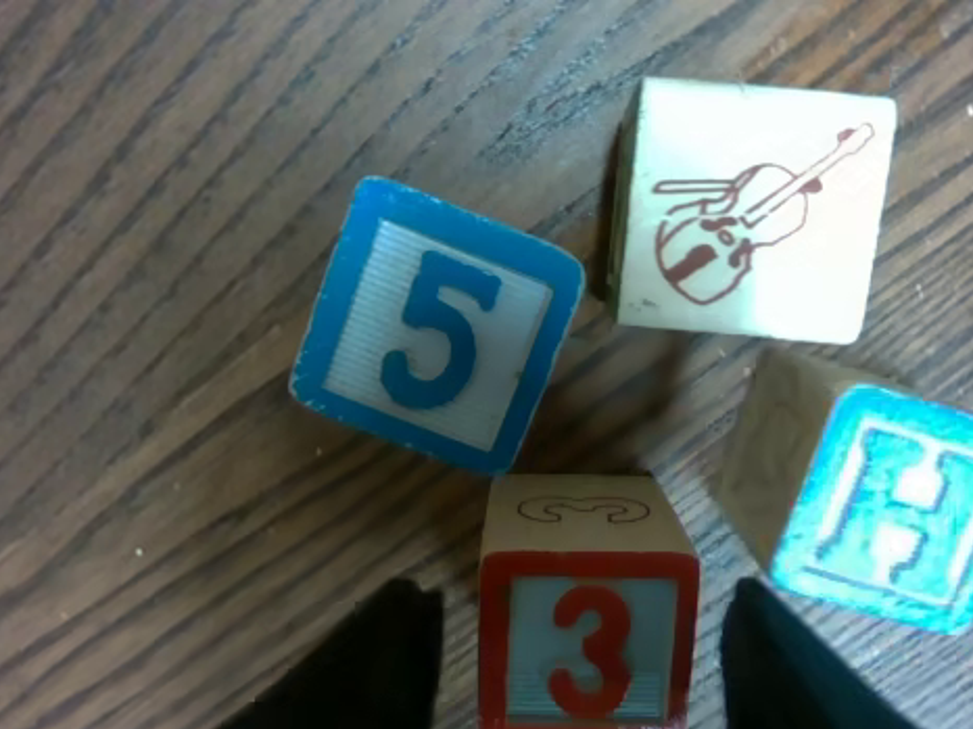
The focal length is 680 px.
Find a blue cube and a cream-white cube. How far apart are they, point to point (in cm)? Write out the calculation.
Blue cube: pixel (452, 293), depth ≈ 8.3 cm
Cream-white cube: pixel (752, 178), depth ≈ 8.1 cm
Offset in the image plane ≈ 3.8 cm
Depth offset = 8.3 - 8.1 = 0.2 cm
Total distance = √(offset in the image plane² + depth offset²) = √(3.8² + 0.2²) = 3.8 cm
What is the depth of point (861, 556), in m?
0.091
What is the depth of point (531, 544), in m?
0.092
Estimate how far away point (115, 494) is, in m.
0.118
